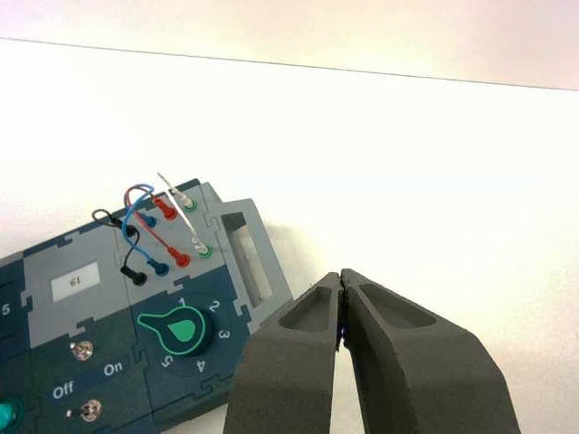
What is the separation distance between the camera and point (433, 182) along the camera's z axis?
474 mm

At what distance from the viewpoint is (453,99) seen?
0.523 meters

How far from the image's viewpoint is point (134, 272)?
1.223 ft

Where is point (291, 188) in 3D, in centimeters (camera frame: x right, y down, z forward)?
(0.4, -3.7, 50.3)

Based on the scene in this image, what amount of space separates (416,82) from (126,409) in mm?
527

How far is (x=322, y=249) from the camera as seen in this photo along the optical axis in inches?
18.13

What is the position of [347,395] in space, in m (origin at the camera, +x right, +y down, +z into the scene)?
(0.060, 0.183, 0.389)

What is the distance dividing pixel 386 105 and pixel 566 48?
8.91 inches

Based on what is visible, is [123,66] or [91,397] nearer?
[91,397]

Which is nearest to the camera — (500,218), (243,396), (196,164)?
(243,396)

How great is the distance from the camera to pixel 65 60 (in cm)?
68.6

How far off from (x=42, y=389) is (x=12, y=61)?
61.3 centimetres

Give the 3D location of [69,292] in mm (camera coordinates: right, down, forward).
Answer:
(-218, 75, 394)

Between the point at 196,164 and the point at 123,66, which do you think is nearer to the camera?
the point at 196,164

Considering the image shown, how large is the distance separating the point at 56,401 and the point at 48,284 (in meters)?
0.115

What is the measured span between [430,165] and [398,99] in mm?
116

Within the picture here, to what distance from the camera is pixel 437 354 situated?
7.4cm

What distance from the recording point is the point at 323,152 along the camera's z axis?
1.703 ft

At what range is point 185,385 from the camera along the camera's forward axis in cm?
33.7

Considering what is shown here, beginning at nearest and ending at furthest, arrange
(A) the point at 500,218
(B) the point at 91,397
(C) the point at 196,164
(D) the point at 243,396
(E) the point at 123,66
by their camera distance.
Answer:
1. (D) the point at 243,396
2. (B) the point at 91,397
3. (A) the point at 500,218
4. (C) the point at 196,164
5. (E) the point at 123,66

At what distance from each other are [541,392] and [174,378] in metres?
0.351

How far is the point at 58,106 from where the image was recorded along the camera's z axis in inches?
25.11

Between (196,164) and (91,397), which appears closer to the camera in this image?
(91,397)
